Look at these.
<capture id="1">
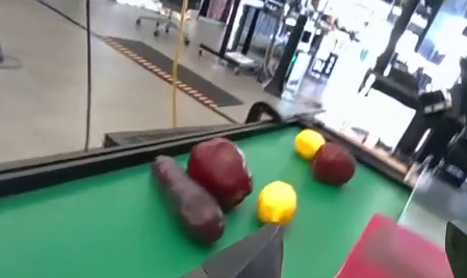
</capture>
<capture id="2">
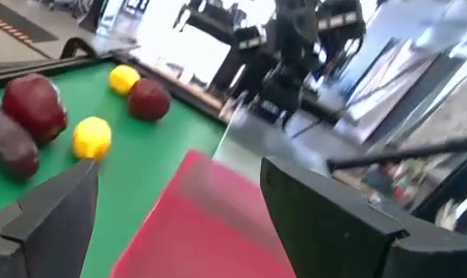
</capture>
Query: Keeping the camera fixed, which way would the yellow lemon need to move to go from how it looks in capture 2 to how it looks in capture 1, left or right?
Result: Right.
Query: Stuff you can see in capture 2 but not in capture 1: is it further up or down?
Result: Down.
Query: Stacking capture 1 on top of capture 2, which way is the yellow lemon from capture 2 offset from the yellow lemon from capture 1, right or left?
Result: Left.
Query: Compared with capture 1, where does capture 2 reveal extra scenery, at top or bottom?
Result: Bottom.
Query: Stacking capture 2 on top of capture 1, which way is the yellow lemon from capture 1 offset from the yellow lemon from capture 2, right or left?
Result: Right.
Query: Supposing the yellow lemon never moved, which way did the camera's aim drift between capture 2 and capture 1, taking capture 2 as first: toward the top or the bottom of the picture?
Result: The top.
